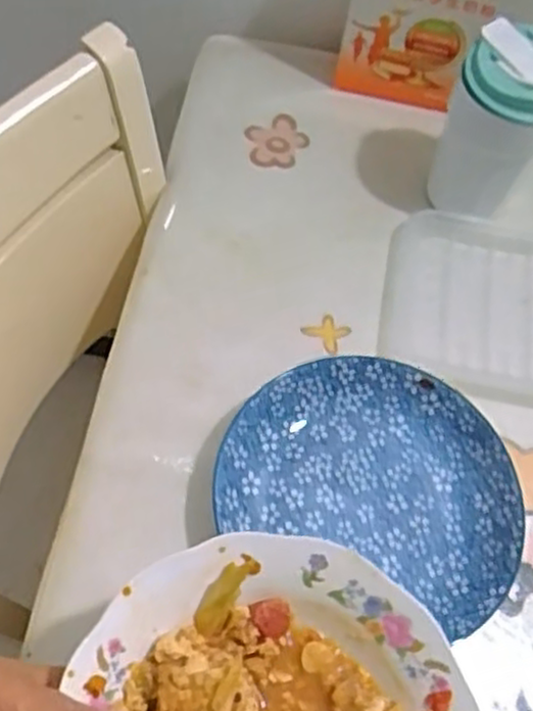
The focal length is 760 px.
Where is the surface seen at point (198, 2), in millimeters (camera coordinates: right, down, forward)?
(-67, -346, 743)

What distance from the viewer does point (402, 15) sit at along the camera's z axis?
25.46 inches

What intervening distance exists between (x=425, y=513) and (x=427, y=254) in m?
0.22

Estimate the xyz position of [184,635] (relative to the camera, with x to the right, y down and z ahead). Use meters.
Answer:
(-0.041, 0.139, 0.376)

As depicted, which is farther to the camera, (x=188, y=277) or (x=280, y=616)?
(x=188, y=277)

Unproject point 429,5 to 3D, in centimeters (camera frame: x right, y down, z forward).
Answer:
(13.5, -29.0, 63.4)

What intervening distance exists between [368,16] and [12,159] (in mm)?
331

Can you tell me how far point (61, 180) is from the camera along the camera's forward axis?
1.943ft

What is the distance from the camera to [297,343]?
0.60 m

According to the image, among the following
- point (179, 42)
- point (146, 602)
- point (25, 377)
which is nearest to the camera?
point (146, 602)

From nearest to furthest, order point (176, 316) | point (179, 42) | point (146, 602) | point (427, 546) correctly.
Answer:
point (146, 602)
point (427, 546)
point (176, 316)
point (179, 42)

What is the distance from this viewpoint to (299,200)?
0.66m

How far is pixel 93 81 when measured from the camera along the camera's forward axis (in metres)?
0.55

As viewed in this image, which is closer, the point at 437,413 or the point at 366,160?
the point at 437,413

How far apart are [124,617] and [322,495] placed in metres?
0.20

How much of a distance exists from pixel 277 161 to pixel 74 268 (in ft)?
0.67

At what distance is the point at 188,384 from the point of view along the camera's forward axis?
0.57 m

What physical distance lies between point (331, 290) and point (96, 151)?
0.22 meters

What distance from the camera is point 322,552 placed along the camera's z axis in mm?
383

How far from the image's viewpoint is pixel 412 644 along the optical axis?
374mm

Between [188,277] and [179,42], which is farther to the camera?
[179,42]

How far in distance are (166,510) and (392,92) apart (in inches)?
17.24

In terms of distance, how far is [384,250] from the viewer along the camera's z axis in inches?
25.30
